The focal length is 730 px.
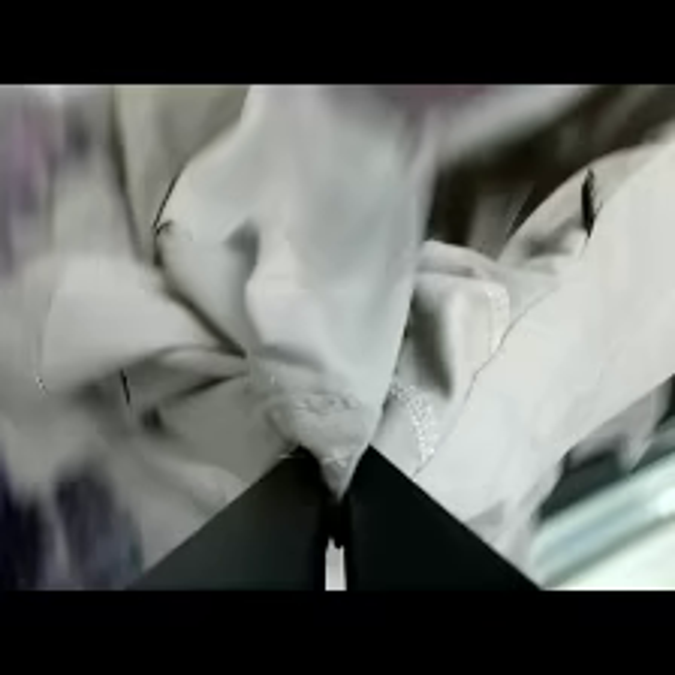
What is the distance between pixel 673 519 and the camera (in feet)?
1.95
